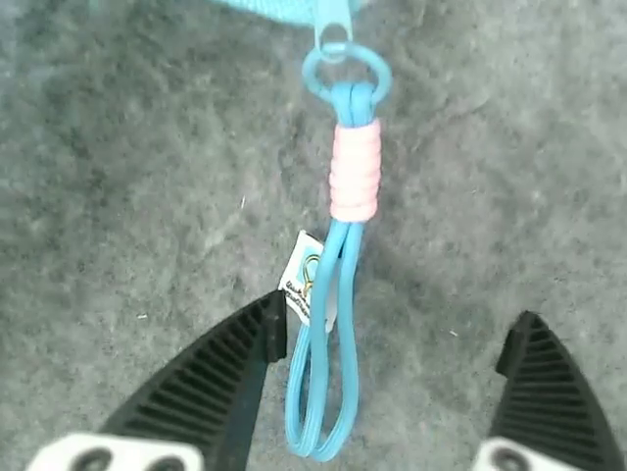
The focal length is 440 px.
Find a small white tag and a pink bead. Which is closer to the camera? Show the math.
Small white tag: at (297, 280), depth ≈ 17.1 cm
Pink bead: at (356, 164), depth ≈ 13.1 cm
Compare the depths: 13.1 < 17.1
Closer to the camera: pink bead
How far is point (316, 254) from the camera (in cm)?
16.9
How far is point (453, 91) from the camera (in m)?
0.169
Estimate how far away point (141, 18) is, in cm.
15.7
